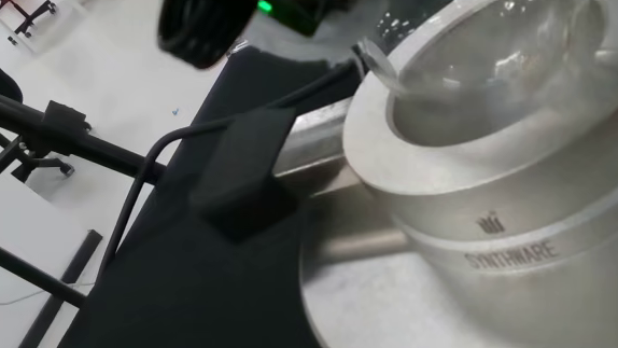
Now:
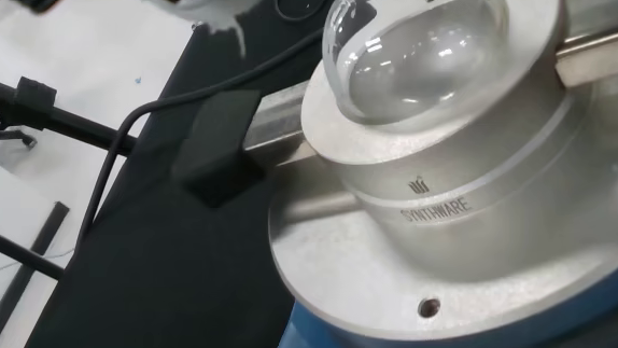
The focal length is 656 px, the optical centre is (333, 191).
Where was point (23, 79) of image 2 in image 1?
[51, 103]
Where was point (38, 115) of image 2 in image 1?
[65, 141]
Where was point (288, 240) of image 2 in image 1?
[322, 285]
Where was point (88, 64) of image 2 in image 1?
[128, 95]
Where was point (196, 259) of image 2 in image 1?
[220, 297]
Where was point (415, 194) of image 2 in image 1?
[485, 234]
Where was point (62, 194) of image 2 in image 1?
[95, 222]
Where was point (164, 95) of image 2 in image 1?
[196, 121]
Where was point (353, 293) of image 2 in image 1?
out of view
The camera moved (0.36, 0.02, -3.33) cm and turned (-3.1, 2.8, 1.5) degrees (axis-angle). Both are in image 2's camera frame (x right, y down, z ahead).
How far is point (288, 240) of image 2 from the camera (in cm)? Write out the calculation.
Same point in image 1: (322, 285)
Lens distortion: small
Corrected for the turn = (322, 285) rotated by (3.1, -2.8, -1.5) degrees = (292, 250)
Shift in y = 250 - 240 = 10 px
Pixels from centre = 250 - 191 = 59 px
Depth = (focal length × move down - pixels from centre × move ahead) / shift = (656 × 0.02 - 59 × (-3.33)) / 10 = (13.12 - (-196.47)) / 10 = 209.59 / 10 = 21.0 cm
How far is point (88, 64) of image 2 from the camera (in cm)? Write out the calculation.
Same point in image 1: (128, 95)
Lens distortion: small
Corrected for the turn = (128, 95) rotated by (3.1, -2.8, -1.5) degrees = (87, 62)
Shift in y = 62 - 64 = -2 px, too small to triangulate
Depth by eye ≈ 349.6 cm
